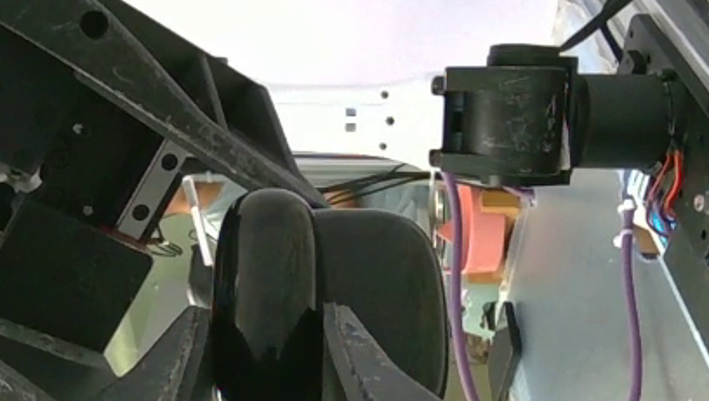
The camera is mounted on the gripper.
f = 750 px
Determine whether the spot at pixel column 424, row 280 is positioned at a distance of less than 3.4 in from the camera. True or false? false
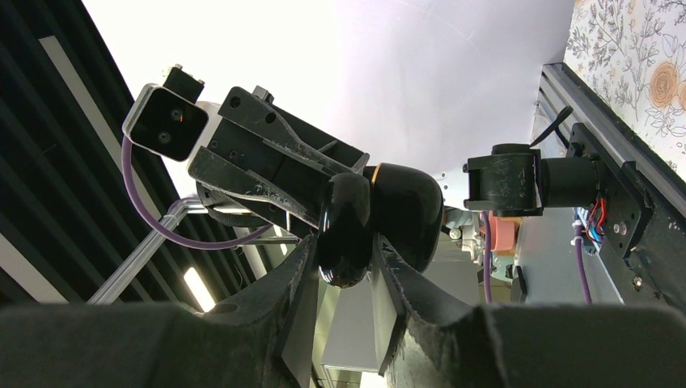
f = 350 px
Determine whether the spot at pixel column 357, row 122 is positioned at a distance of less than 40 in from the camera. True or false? true
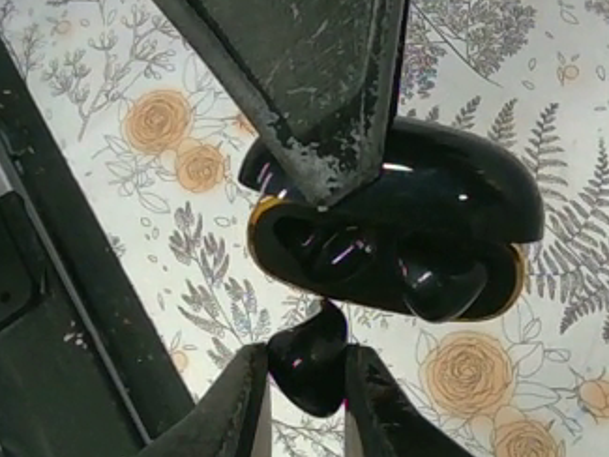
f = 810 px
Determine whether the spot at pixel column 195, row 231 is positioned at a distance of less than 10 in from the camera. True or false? false
